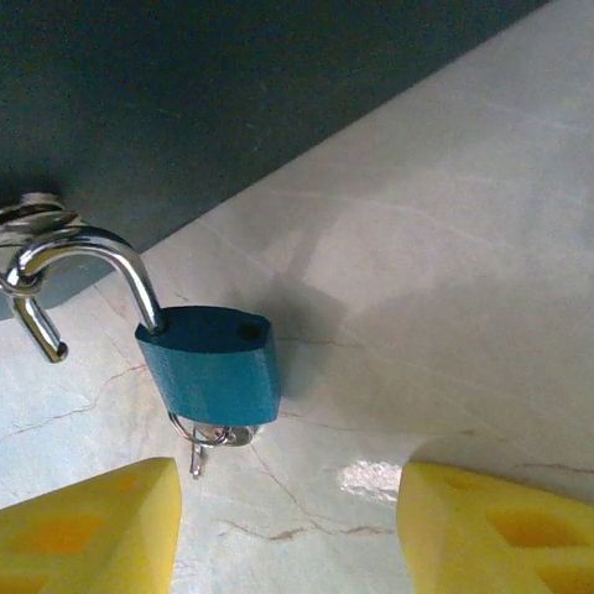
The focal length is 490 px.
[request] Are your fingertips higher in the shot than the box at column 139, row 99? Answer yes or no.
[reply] no
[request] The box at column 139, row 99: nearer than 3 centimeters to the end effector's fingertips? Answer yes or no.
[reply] no
